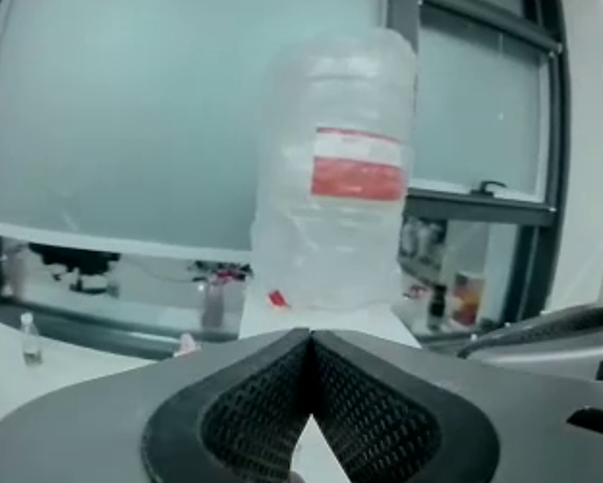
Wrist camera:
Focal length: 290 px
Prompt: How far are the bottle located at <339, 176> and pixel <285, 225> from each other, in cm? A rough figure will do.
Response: Roughly 11 centimeters

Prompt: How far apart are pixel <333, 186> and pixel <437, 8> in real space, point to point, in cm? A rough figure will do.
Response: Roughly 102 centimeters

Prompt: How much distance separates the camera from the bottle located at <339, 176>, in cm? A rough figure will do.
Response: Roughly 41 centimeters

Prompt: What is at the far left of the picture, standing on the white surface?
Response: It is a small clear bottle with a pale cap.

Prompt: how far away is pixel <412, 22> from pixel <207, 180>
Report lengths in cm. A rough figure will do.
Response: Roughly 94 centimeters

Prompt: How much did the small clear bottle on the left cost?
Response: Can't tell from the photo.

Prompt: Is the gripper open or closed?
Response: Closed, with the fingertips touching.

